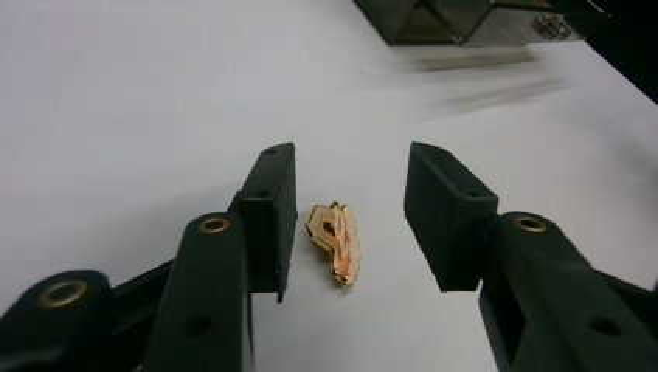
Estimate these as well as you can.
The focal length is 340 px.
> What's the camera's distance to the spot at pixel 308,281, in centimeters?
13.6
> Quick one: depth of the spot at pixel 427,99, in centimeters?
24.7
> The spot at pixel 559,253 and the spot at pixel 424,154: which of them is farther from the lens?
spot at pixel 424,154
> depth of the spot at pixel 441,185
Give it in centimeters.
8.7
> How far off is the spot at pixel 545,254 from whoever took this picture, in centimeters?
6.5
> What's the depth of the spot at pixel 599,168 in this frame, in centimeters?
29.4
